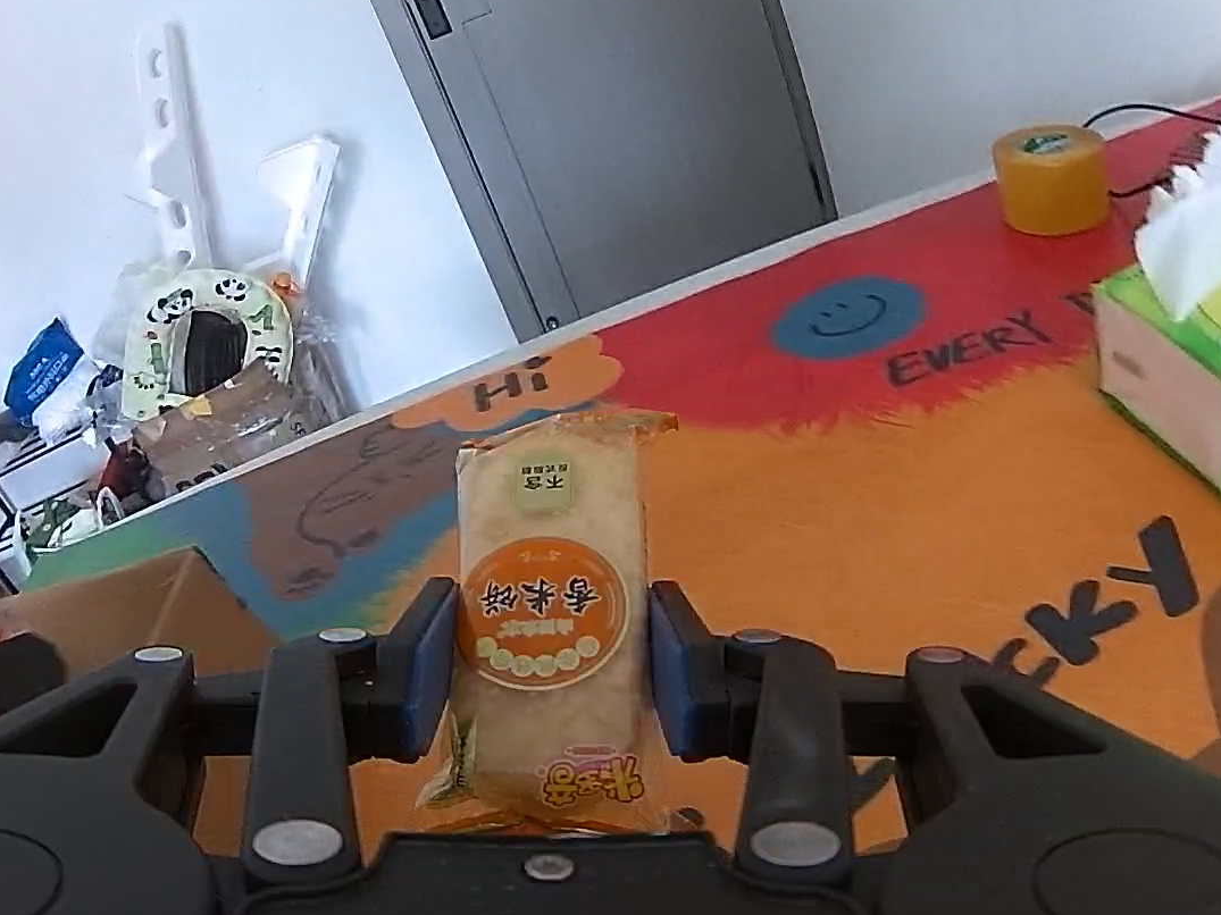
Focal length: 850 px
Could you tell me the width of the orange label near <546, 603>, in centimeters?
~2.5 centimeters
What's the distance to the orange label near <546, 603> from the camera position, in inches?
~5.0 inches
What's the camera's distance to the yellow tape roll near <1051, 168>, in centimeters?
~43.7 centimeters
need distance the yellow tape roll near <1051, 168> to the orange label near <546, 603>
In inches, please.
~18.3 inches
